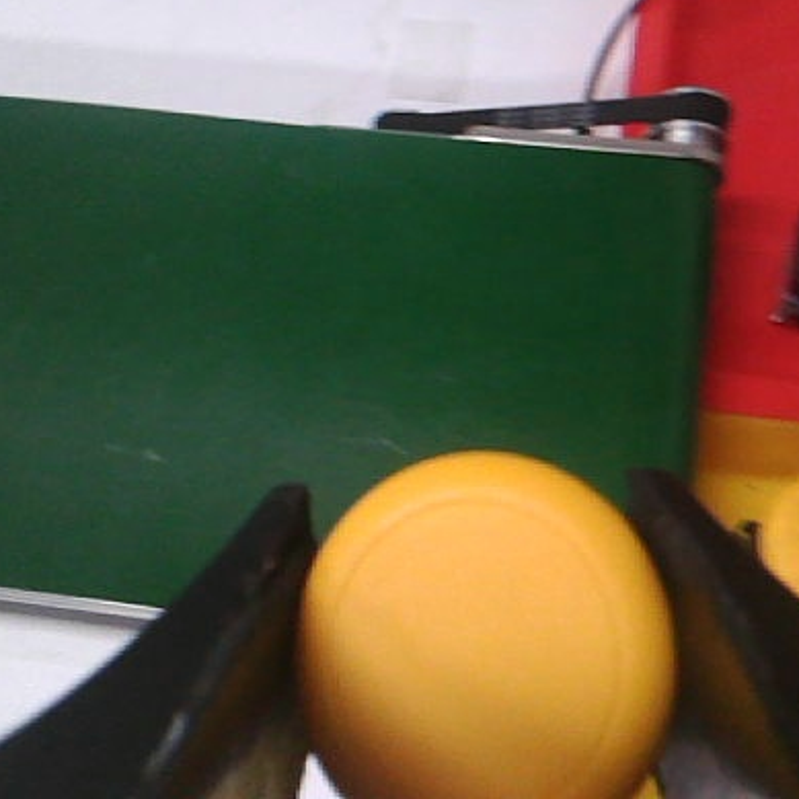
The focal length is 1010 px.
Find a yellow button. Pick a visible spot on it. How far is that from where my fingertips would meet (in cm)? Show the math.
Where the fingertips would meet: at (487, 560), depth ≈ 11.7 cm
Yellow button: at (489, 633), depth ≈ 9.5 cm
Ahead = object depth − fingertip depth = 9.5 − 11.7 = -2.2 cm
Right of the fingertips ≈ 0.0 cm
Down from the fingertips ≈ 0.1 cm
Straight-line distance = √(ahead² + right² + down²) = √((-2.2)² + 0.0² + 0.1²) = 2.2 cm
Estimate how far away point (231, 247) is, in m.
0.300
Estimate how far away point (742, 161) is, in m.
0.381
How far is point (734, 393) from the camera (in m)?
0.310
